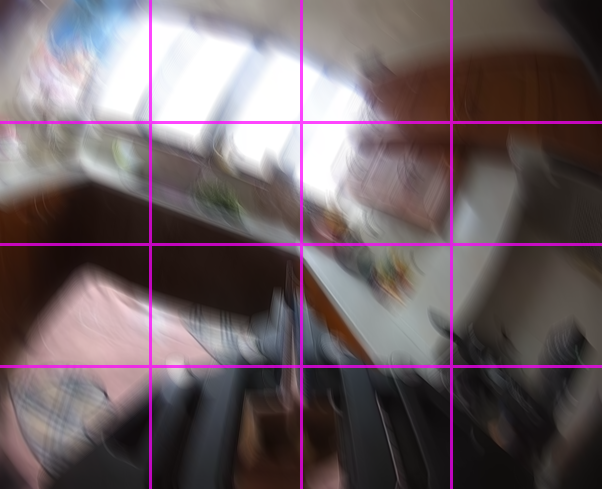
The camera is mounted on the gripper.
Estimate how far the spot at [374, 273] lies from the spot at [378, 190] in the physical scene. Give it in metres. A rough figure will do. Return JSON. {"estimate_m": 0.5}
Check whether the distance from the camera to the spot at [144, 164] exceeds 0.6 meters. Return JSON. {"estimate": true}
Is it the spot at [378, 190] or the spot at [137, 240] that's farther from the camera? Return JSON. {"estimate": "spot at [378, 190]"}
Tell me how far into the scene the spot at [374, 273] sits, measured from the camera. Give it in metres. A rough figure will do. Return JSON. {"estimate_m": 1.5}
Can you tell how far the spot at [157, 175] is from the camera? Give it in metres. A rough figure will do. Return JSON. {"estimate_m": 1.5}
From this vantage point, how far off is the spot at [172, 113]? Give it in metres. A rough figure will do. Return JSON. {"estimate_m": 1.5}
